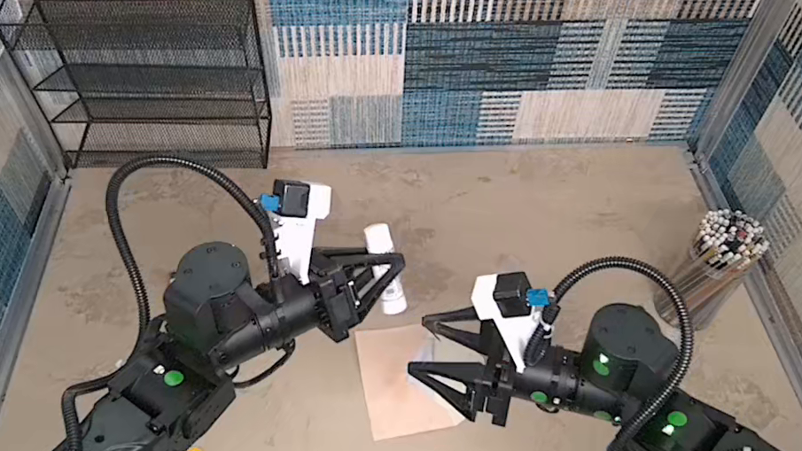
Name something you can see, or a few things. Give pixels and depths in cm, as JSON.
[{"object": "cup of pencils", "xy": [728, 244], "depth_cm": 86.3}, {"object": "black wire shelf rack", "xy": [132, 62], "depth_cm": 111.7}]
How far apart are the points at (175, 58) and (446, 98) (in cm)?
46.8
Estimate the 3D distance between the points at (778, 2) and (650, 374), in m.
0.75
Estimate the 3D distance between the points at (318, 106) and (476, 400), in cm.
70.0
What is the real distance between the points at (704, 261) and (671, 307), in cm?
12.1
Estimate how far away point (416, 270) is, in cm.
106.8
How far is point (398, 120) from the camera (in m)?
1.22
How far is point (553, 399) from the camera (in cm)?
62.3
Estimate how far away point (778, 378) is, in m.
0.95
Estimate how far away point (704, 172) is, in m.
1.25
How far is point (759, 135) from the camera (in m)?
1.10
